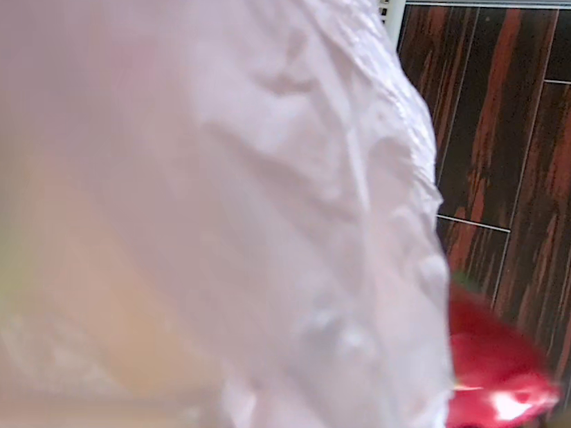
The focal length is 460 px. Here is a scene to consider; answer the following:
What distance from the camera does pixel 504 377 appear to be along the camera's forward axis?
287 mm

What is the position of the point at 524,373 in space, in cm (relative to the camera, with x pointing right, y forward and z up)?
(13.2, 29.0, -8.4)

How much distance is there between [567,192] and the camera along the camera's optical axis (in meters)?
0.748

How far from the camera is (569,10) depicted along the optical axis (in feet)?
2.549

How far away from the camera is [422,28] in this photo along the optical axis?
844mm

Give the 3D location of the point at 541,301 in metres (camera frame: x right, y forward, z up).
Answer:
(0.361, 0.740, -0.118)

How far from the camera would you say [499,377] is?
11.27 inches

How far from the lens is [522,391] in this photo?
28.7 cm

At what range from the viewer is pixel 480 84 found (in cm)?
80.3

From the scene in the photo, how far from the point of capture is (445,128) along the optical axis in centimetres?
81.0

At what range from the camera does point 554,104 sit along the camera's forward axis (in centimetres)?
76.8
